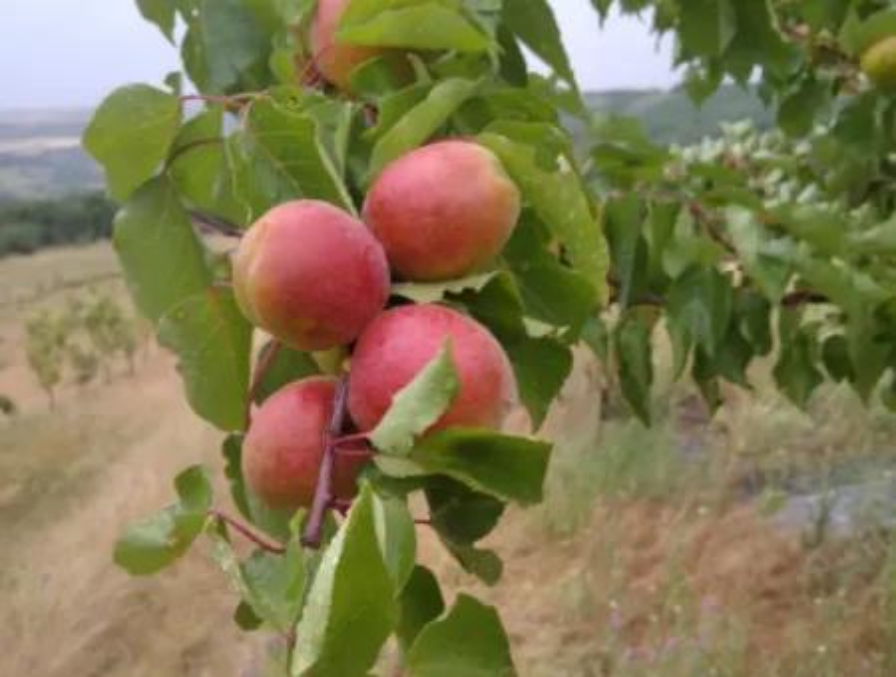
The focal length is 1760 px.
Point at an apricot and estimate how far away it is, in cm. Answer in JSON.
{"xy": [415, 351], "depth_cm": 52.0}
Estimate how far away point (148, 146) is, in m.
0.647
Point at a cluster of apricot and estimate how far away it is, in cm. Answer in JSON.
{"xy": [353, 295], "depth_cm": 53.6}
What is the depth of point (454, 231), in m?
0.562
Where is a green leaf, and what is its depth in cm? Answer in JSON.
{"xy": [478, 462], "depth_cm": 51.1}
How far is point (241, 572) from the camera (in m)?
0.478
